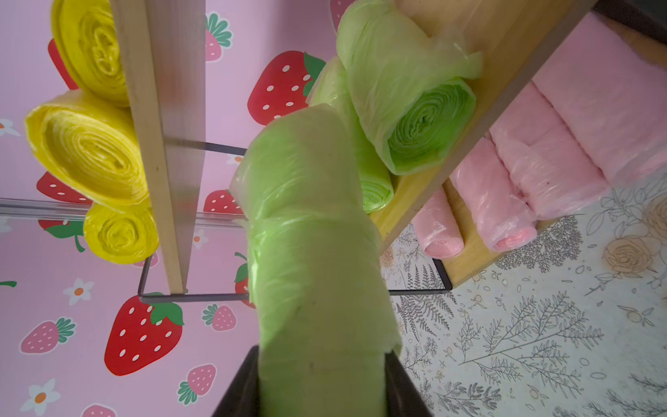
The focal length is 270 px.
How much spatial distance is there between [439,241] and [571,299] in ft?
0.42

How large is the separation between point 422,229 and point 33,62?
64.0cm

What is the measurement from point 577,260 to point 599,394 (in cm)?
10.4

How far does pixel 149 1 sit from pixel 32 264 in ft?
2.97

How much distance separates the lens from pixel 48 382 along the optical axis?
562 millimetres

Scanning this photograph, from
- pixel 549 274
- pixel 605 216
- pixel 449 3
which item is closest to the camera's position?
pixel 449 3

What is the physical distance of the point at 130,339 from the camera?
2.135 feet

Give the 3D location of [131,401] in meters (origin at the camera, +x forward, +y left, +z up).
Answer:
(0.603, 0.475, -0.422)

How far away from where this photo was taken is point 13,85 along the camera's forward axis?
42.5 centimetres

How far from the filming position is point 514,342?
30.5 cm

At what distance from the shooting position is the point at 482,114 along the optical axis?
0.15m

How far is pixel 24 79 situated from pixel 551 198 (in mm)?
745

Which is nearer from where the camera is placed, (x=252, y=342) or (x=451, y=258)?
(x=451, y=258)

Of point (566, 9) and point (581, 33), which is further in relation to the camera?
point (581, 33)

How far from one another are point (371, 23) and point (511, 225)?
0.655ft

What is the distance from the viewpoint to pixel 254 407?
0.07m

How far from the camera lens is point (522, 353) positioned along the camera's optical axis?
29.6 cm

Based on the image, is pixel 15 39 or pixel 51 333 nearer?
pixel 15 39

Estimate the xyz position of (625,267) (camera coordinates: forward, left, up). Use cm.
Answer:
(23.2, -23.6, -4.5)

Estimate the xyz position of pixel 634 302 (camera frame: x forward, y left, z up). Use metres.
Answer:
(0.225, -0.237, -0.069)

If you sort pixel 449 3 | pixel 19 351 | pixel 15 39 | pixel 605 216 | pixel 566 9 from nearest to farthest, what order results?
pixel 566 9, pixel 449 3, pixel 605 216, pixel 15 39, pixel 19 351

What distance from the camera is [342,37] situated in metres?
0.22

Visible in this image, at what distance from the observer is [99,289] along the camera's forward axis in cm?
66.9
